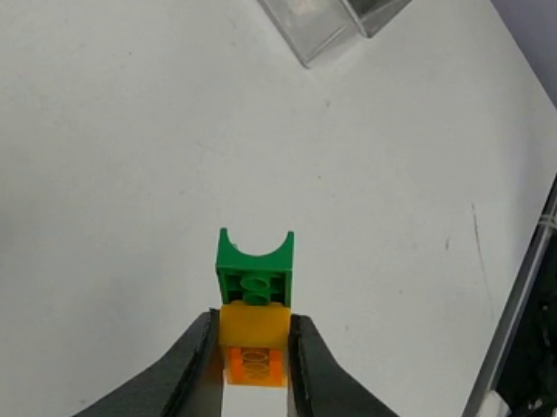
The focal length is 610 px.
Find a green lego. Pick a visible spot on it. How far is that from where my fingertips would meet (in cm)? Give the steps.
Where the fingertips would meet: pixel (255, 326), depth ≈ 14.9 cm
Green lego: pixel (256, 280), depth ≈ 12.8 cm
Ahead = object depth - fingertip depth = 12.8 - 14.9 = -2.1 cm
Right of the fingertips ≈ 0.1 cm
Down from the fingertips ≈ -1.2 cm
Total distance = √(ahead² + right² + down²) = √((-2.1)² + 0.1² + (-1.2)²) = 2.4 cm
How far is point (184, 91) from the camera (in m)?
0.366
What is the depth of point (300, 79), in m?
0.427
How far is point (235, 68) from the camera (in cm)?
39.3
